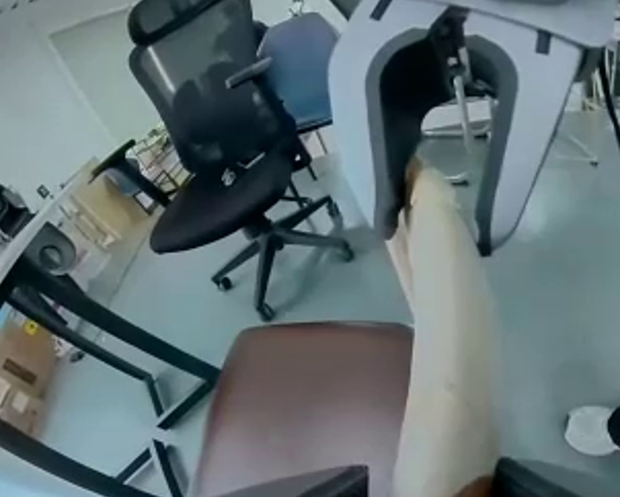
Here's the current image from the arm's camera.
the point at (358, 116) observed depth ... 14.3 centimeters.
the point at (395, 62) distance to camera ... 13.8 centimeters.
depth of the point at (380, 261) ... 116.0 centimeters.
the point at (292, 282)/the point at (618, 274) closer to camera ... The point at (618, 274).
